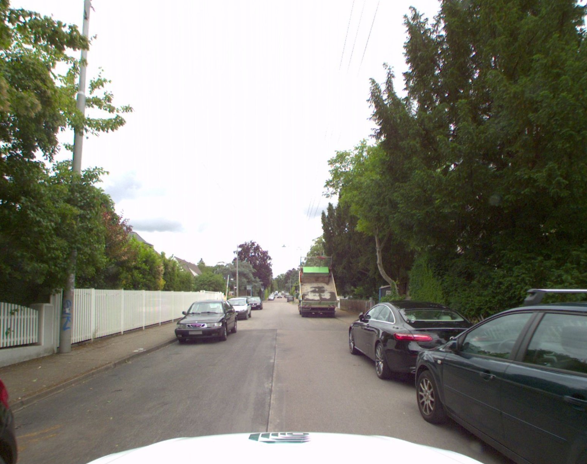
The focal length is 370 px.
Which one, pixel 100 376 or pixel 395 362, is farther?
pixel 100 376

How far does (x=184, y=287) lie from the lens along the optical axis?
23.6m

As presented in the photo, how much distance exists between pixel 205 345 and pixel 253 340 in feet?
6.09

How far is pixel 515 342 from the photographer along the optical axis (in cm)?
303

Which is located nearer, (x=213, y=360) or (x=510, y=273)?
(x=213, y=360)

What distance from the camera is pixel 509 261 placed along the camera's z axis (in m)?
10.5

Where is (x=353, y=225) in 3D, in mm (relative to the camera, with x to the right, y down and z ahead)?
(3795, -301, 24302)

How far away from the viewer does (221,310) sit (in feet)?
47.0

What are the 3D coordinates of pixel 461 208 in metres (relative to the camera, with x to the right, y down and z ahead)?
(5.07, -0.61, 11.83)

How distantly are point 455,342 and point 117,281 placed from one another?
1209 centimetres

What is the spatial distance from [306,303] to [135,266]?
1275cm

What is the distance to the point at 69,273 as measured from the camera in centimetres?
828

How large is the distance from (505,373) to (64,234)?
951 centimetres

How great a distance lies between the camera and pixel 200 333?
11628 millimetres

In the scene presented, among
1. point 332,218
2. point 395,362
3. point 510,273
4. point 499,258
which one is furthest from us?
point 332,218

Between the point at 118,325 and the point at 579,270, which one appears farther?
the point at 118,325

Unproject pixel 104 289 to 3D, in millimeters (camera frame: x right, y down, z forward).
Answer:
(-6664, 2008, 12493)

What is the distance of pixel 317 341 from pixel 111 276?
7748mm

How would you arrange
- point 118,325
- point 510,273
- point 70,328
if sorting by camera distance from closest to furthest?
point 70,328 < point 510,273 < point 118,325

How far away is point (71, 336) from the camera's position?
9.13 m

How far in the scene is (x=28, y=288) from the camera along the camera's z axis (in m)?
8.49

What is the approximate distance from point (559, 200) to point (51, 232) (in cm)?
1233

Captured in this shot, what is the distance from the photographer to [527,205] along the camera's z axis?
1000cm
